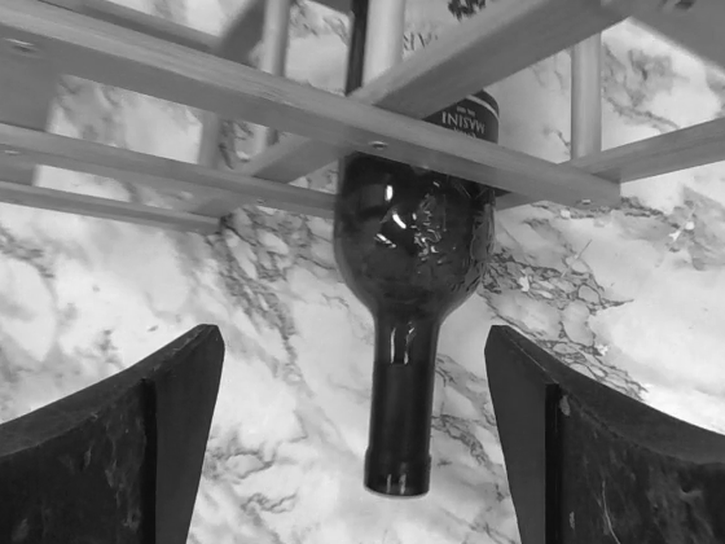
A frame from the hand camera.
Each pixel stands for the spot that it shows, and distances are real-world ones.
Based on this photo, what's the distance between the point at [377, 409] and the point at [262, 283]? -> 14.6 cm.
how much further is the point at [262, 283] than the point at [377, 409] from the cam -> 11.6 cm.
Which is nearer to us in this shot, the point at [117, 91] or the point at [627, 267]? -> The point at [627, 267].
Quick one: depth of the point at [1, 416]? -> 40.0 cm.
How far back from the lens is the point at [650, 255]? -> 30.9 cm.
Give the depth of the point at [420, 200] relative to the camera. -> 23.7 cm.
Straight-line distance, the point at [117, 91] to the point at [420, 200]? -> 29.2 cm.
